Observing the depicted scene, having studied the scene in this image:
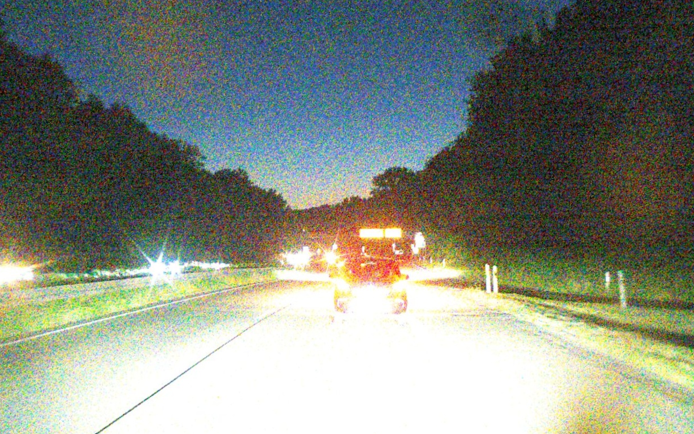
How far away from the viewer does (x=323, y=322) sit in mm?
21271

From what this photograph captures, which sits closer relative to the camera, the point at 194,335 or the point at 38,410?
the point at 38,410

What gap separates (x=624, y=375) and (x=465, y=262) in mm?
64783

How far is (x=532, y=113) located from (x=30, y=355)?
1544 inches

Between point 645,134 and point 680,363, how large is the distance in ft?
97.9

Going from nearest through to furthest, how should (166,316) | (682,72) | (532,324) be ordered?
(532,324) → (166,316) → (682,72)

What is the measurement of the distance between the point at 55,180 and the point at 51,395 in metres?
50.0

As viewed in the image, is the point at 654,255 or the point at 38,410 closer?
the point at 38,410

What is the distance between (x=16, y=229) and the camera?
7138 centimetres

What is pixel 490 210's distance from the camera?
61579 mm

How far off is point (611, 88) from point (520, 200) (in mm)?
14718

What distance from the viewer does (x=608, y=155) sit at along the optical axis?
44.7m

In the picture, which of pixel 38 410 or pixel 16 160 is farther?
pixel 16 160

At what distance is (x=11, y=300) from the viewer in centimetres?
1818

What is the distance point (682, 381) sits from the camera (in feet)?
38.4

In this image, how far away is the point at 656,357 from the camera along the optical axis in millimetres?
13216

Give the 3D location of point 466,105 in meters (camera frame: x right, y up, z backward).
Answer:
(9.67, 8.52, -73.98)

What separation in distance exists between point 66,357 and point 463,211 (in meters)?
57.8

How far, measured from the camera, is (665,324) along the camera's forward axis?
2256cm

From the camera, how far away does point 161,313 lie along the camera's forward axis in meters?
24.4

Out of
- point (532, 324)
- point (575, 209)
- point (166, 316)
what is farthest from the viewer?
point (575, 209)

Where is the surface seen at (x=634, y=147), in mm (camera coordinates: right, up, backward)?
(14084, 3213, -44710)

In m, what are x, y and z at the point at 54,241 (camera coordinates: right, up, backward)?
(-24.75, -1.94, -77.41)
